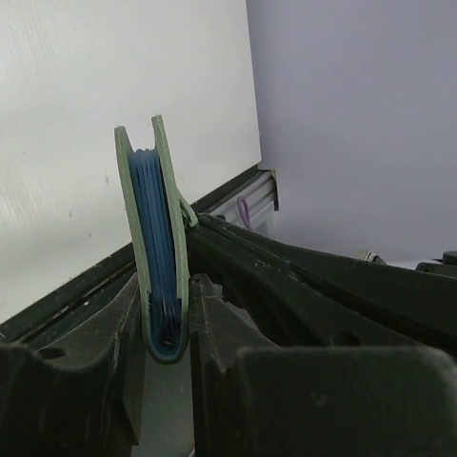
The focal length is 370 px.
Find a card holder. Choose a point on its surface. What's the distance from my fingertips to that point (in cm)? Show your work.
Where the fingertips would meet: at (176, 280), depth ≈ 14.9 cm
Card holder: at (154, 219), depth ≈ 11.6 cm
Forward = object depth - fingertip depth = 11.6 - 14.9 = -3.3 cm
Right of the fingertips ≈ -0.5 cm
Down from the fingertips ≈ -2.3 cm
Distance = sqrt(forward^2 + right^2 + down^2) = sqrt((-3.3)^2 + (-0.5)^2 + (-2.3)^2) = 4.1 cm
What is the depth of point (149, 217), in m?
0.117
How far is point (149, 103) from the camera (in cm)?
47.8
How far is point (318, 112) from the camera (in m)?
0.670
